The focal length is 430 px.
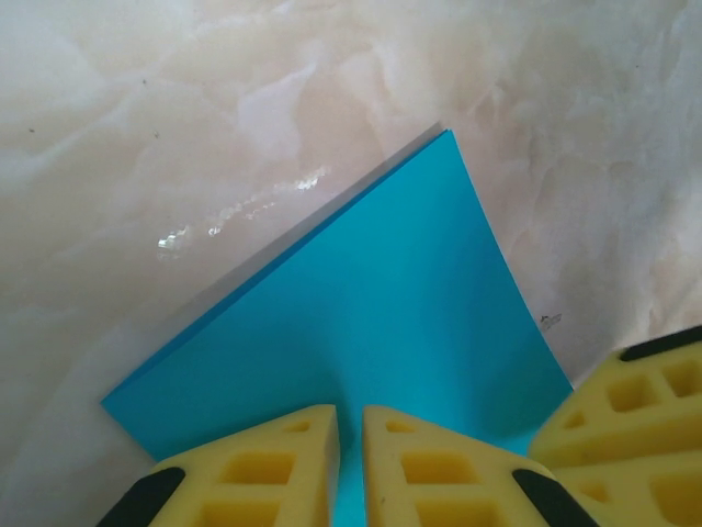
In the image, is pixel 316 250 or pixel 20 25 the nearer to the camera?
pixel 20 25

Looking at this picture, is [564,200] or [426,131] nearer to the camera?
[426,131]

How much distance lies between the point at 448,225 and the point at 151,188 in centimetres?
7.0

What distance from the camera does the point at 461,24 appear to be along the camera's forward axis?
11.3 centimetres

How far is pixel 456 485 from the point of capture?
60 mm

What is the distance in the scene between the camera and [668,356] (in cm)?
9.7

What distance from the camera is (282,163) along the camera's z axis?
0.087 meters

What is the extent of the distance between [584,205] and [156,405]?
143 millimetres

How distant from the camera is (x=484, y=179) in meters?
0.119

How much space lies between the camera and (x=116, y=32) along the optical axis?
0.070m

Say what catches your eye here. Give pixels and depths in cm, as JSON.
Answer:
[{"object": "paper", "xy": [373, 307], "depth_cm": 9.9}]

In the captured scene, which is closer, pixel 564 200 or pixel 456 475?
pixel 456 475

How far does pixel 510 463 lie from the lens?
2.58 inches

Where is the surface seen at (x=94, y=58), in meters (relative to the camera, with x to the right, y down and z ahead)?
(-0.040, -0.034, 0.069)

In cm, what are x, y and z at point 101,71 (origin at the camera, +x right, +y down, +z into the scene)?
(-3.9, -3.2, 6.9)

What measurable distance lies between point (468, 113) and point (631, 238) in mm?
96

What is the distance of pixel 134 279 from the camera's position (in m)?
0.073
